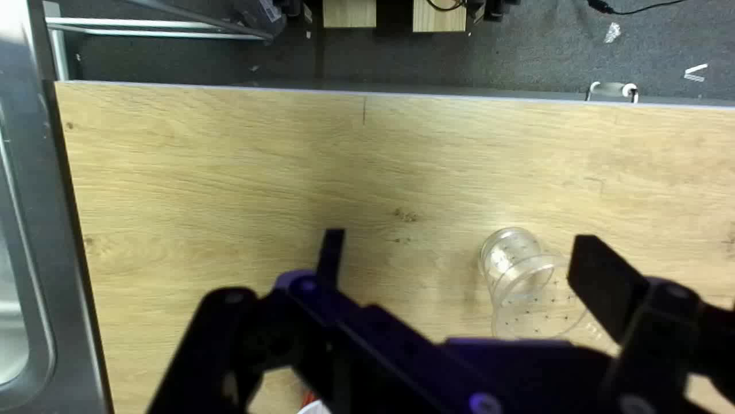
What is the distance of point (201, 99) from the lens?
40.1cm

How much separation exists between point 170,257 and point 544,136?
403 mm

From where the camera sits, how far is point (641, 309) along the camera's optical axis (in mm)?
101

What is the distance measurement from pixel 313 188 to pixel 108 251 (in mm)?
234

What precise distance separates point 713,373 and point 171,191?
0.436 metres

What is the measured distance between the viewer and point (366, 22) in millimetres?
1136

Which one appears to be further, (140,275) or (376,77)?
(376,77)

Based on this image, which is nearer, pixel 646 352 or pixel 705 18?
pixel 646 352

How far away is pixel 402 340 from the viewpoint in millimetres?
88

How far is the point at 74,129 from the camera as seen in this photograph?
16.19 inches

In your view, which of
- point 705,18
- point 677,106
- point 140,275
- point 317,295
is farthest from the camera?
point 705,18

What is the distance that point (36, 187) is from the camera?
0.437m

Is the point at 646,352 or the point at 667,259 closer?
the point at 646,352

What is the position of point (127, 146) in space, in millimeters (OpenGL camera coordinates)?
(-241, 61, -416)

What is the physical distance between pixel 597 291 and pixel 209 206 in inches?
14.98

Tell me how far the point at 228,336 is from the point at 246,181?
0.348m

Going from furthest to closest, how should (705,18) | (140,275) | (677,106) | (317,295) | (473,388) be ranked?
(705,18) > (140,275) > (677,106) > (317,295) > (473,388)

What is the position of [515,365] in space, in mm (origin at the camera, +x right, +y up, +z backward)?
(30, -33, -89)

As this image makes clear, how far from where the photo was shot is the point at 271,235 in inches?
17.38

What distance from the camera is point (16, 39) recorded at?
0.392 metres

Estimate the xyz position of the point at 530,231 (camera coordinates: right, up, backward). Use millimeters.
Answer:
(164, -24, -433)

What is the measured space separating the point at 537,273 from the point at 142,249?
1.314ft

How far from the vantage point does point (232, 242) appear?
445mm
